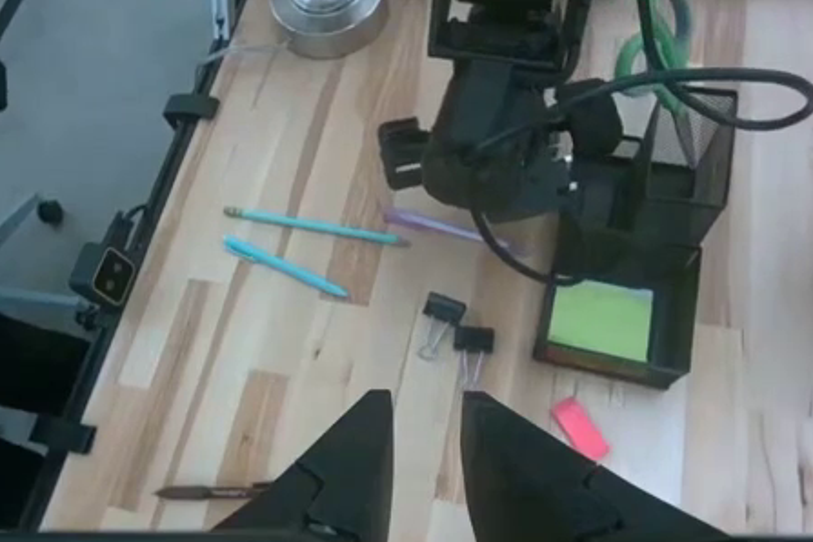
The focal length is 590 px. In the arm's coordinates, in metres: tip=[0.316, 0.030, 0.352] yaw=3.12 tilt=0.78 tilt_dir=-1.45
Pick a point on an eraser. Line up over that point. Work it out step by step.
Eraser: pixel (570, 413)
Going straight down, the gripper lands at: (450, 527)
Error right in the picture ≈ 0.097 m
Error up in the picture ≈ 0.082 m
Picture right, in the arm's axes = (cos(yaw), sin(yaw)) = (cos(3.12), sin(3.12)) = (-1.000, 0.022)
Picture up, in the arm's axes = (-sin(yaw), cos(yaw)) = (-0.022, -1.000)
Move = error right × picture right + error up × picture up = 0.097 × (-1.000, 0.022) + 0.082 × (-0.022, -1.000) = (-0.099, -0.080) m
Goal = tip + move = (0.316, 0.030) + (-0.099, -0.080) = (0.217, -0.050) m
Length of the move = √((-0.099)² + (-0.080)²) = 0.127 m
Lined up already (within 0.02 m)? 0.127 ≥ 0.02, so no
